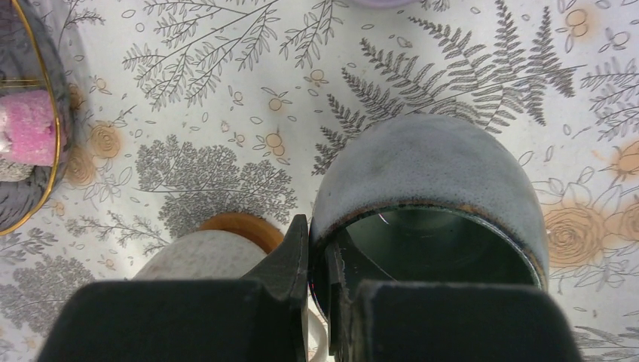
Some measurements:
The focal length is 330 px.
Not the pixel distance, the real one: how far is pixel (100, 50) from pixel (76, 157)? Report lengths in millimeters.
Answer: 92mm
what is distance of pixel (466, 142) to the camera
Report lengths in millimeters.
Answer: 114mm
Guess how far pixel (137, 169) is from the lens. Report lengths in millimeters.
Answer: 255mm
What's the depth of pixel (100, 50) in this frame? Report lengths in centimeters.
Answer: 23.1cm
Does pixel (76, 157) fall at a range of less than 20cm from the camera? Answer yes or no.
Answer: no
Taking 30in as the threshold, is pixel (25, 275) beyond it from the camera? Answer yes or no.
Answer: no
